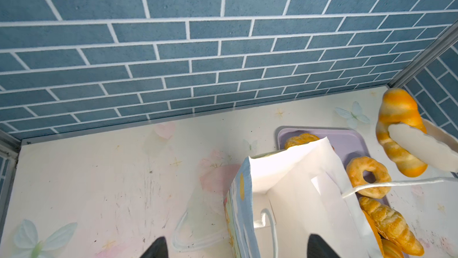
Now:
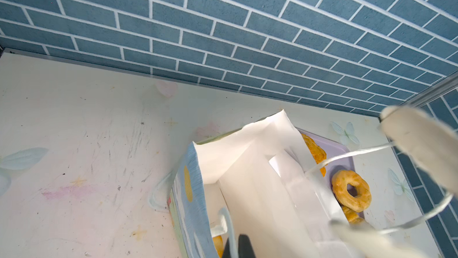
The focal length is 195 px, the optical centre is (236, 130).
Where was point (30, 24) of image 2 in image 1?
[34, 116]
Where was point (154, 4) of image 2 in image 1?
[130, 66]
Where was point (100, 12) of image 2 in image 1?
[87, 88]
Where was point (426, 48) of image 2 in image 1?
[418, 8]
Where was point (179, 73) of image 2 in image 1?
[173, 110]
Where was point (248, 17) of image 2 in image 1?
[219, 46]
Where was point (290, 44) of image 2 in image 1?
[269, 54]
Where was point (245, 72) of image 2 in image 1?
[234, 90]
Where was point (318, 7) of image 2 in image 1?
[286, 14]
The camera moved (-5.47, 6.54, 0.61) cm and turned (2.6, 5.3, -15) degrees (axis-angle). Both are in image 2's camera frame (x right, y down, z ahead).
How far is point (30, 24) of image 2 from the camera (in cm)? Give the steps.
Match in image 1: (34, 116)
Lens distortion: small, but non-square pixels can throw off triangulation
Depth ≈ 38.6 cm
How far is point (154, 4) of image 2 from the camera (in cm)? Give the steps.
Match in image 1: (130, 66)
Lens distortion: small, but non-square pixels can throw off triangulation
Depth ≈ 37.1 cm
